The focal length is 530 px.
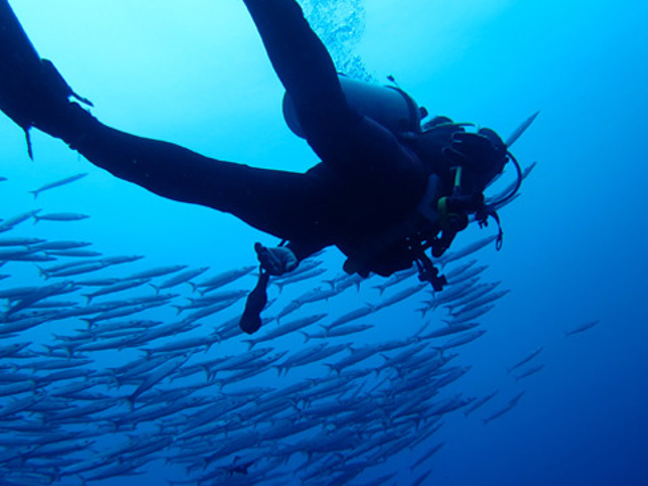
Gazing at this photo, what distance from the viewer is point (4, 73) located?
171cm

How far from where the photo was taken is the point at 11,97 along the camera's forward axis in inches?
71.5

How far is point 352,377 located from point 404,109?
8.25 m

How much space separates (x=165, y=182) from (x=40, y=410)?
339 inches

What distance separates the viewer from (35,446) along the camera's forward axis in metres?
9.61

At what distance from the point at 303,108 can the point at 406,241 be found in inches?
36.3

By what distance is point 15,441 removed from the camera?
10528mm

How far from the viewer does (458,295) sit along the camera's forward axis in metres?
9.79

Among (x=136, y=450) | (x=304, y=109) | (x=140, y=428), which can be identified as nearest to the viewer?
(x=304, y=109)

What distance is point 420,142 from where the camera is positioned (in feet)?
8.92

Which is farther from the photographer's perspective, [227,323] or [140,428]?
[140,428]

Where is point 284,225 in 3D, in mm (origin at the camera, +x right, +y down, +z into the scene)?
(-177, -84, 2464)

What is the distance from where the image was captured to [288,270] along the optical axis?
2194mm

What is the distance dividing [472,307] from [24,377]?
792 centimetres

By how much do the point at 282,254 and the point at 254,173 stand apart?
0.38 m

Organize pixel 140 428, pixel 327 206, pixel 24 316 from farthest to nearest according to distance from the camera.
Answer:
pixel 140 428 → pixel 24 316 → pixel 327 206

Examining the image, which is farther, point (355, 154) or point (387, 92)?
point (387, 92)

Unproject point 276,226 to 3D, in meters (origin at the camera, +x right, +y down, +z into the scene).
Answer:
(-0.22, -0.08, 2.48)

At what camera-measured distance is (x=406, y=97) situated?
274cm

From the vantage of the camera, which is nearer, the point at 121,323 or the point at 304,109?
the point at 304,109

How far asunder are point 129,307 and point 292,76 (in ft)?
26.9

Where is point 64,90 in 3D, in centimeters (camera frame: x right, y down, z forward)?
(-94, -56, 198)

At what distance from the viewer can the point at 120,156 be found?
6.90 feet
